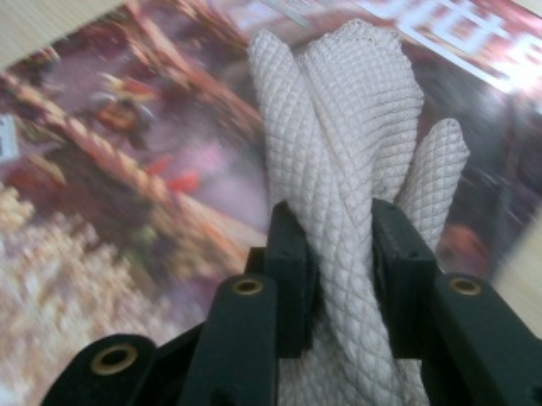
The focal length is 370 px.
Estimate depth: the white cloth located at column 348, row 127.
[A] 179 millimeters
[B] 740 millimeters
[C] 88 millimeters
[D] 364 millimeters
[C] 88 millimeters
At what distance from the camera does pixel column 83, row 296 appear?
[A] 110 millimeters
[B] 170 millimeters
[A] 110 millimeters
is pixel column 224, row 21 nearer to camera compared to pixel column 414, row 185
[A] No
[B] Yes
[A] No
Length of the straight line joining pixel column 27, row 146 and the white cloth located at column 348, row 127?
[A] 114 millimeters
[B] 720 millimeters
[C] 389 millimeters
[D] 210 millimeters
[A] 114 millimeters
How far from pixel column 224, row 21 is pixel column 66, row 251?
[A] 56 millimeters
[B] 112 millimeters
[B] 112 millimeters
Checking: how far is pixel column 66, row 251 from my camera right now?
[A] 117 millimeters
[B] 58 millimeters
[A] 117 millimeters
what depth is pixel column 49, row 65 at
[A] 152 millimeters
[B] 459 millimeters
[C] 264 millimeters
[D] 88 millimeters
[A] 152 millimeters
